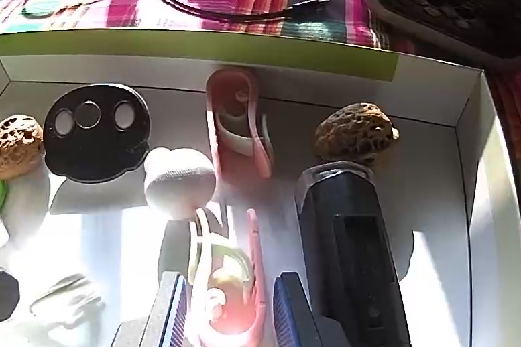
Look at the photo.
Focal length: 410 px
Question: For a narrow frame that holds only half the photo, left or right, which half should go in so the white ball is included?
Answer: left

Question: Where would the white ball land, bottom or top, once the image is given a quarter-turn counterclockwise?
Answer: bottom

